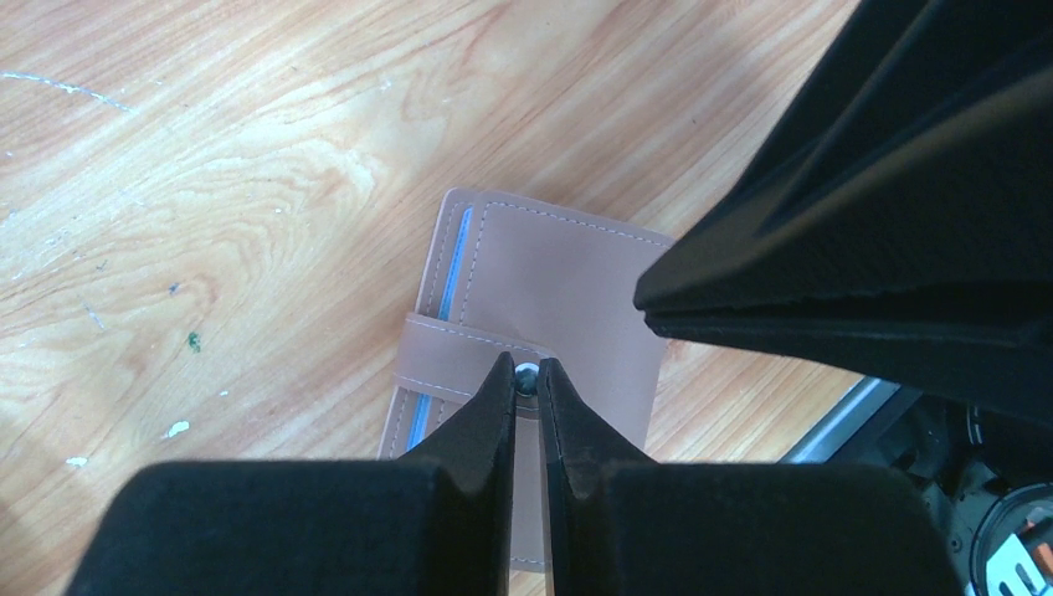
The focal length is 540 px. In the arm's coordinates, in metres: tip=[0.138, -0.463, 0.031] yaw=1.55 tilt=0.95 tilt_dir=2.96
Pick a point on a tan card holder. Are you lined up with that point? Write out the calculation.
Tan card holder: at (535, 266)
Spot straight below the gripper: (516, 364)
Error right in the image ≈ 0.005 m
Error up in the image ≈ 0.032 m
Image right, in the arm's axes = (cos(yaw), sin(yaw)) = (cos(1.55), sin(1.55)) = (0.021, 1.000)
Image up, in the arm's axes = (-sin(yaw), cos(yaw)) = (-1.000, 0.021)
Move = error right × image right + error up × image up = 0.005 × (0.021, 1.000) + 0.032 × (-1.000, 0.021) = (-0.032, 0.006) m
Goal = tip + move = (0.138, -0.463) + (-0.032, 0.006) = (0.106, -0.457) m
Length of the move = √((-0.032)² + 0.006²) = 0.033 m
Lined up (within 0.02 m)? 0.033 ≥ 0.02, so no
